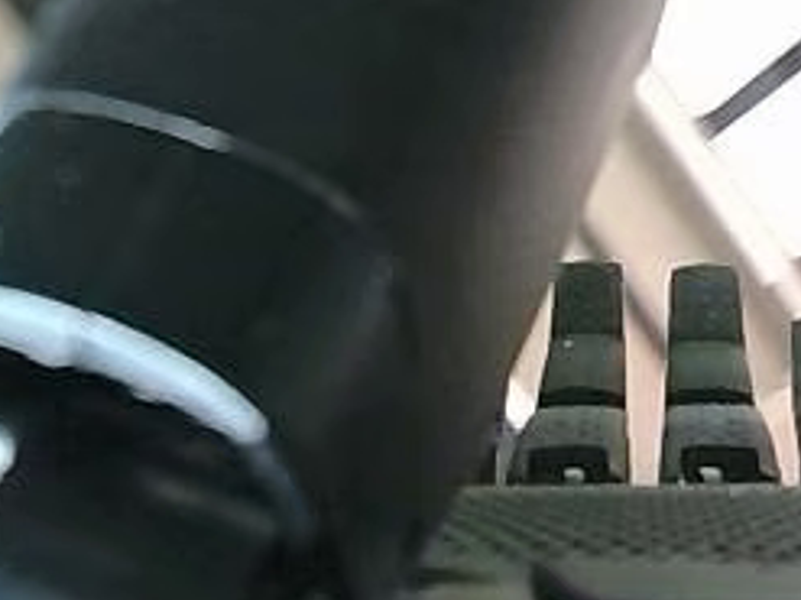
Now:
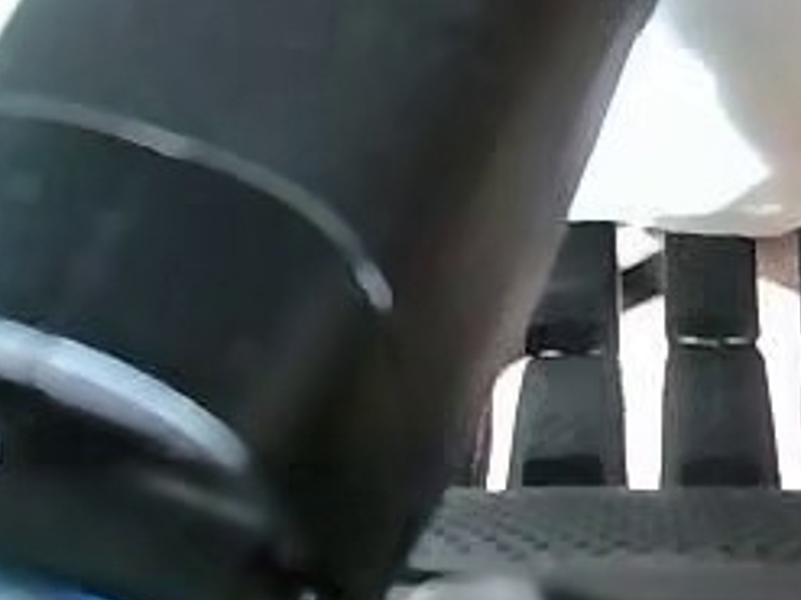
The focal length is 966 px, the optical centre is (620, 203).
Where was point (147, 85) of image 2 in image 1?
moved
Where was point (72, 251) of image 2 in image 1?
on the gripper
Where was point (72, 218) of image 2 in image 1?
on the gripper
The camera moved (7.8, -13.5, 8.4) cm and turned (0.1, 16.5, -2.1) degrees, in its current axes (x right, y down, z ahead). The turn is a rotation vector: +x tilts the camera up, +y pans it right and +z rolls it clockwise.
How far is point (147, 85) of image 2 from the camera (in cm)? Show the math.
Same point in image 1: it moved, so can't triangulate
Estimated depth ≈ 5.1 cm
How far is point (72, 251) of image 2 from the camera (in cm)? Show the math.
Same point in image 1: it moves with the camera, so can't triangulate
Estimated depth ≈ 4.8 cm
